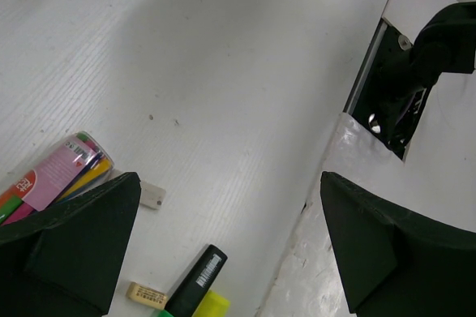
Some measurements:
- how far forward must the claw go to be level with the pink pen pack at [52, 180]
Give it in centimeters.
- 5.0 centimeters.
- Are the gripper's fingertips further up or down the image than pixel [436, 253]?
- Up.
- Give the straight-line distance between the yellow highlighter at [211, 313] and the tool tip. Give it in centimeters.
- 21.2 centimeters.
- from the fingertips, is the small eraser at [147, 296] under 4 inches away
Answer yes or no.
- No.
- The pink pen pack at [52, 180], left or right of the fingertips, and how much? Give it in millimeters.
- Left 139 millimeters.
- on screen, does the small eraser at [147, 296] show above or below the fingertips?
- Below.
